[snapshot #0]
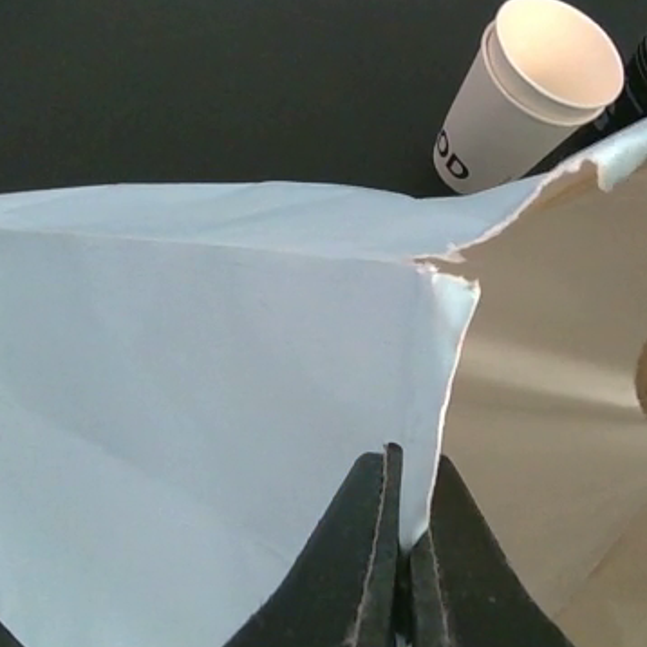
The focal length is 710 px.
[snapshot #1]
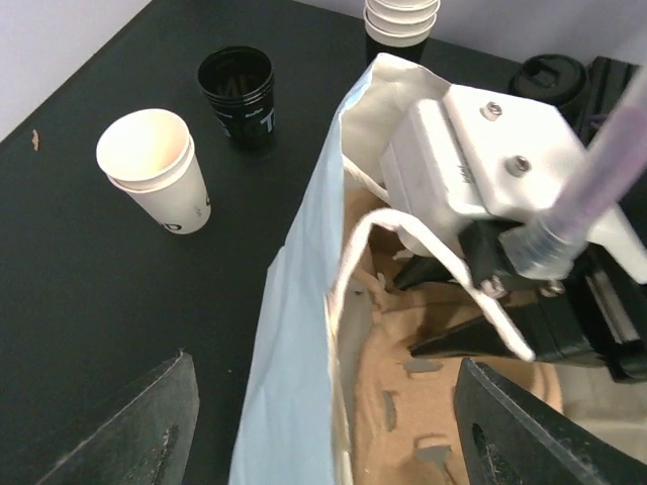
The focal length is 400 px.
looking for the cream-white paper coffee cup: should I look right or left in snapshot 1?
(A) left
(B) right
A
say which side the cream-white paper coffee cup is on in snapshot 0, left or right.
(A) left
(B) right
B
